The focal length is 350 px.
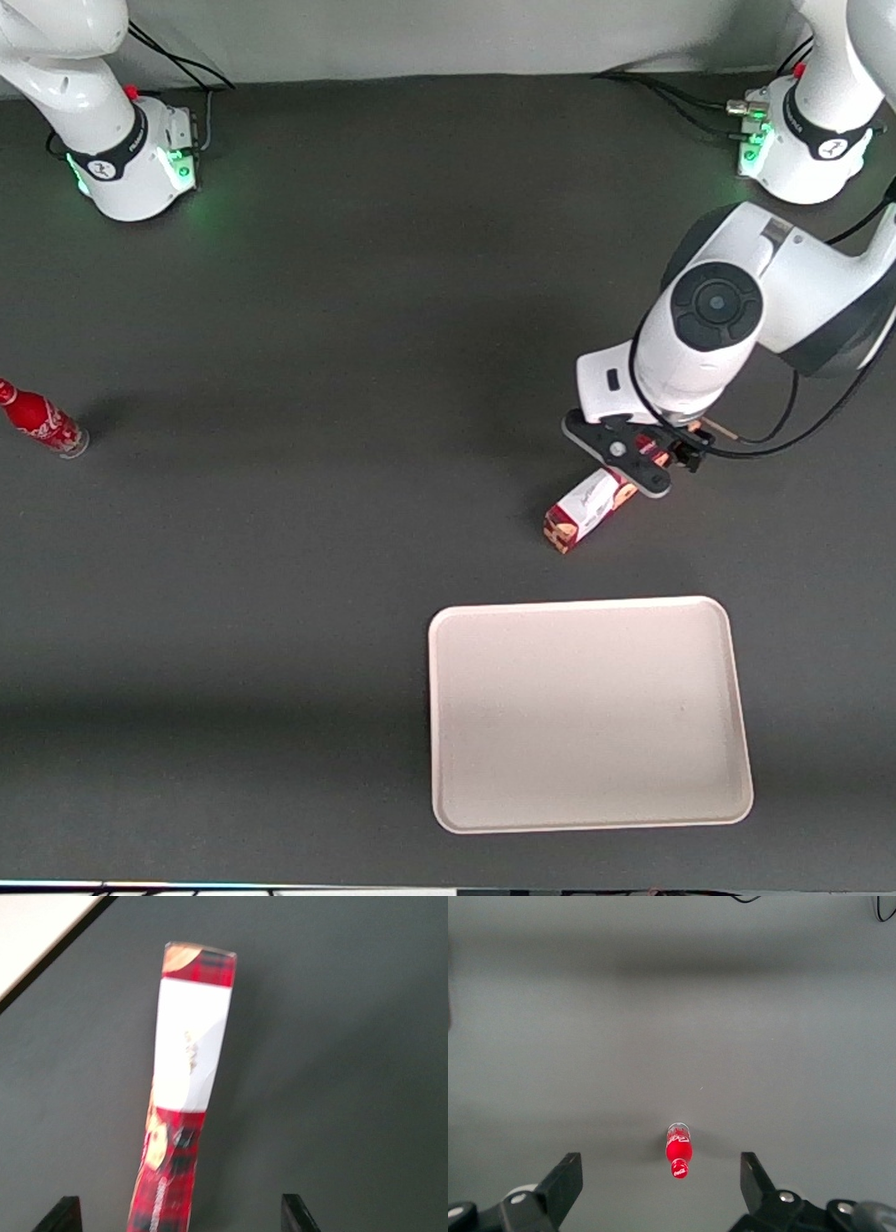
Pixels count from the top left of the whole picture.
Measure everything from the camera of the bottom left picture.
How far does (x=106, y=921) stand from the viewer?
26.1 cm

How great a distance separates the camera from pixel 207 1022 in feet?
0.619

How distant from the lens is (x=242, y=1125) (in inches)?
11.29

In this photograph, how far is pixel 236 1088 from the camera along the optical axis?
283 millimetres

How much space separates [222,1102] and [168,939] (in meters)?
0.134

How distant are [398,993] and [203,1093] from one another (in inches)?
7.51

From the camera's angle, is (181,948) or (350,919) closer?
(181,948)

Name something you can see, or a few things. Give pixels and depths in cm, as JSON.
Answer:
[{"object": "box", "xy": [177, 1134], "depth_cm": 18.9}]

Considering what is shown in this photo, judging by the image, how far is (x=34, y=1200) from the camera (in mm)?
278

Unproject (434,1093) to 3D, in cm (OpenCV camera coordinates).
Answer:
(17.6, 2.6, 29.6)

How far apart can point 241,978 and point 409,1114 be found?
0.182m

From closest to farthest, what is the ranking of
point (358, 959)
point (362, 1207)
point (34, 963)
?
point (34, 963) < point (358, 959) < point (362, 1207)

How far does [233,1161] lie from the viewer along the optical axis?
289 mm

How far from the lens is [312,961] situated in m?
0.277

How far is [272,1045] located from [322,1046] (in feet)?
0.136

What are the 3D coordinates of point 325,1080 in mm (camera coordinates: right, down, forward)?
(83, 14, 289)

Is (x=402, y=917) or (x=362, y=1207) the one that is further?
(x=362, y=1207)

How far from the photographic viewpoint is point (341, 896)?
0.274m
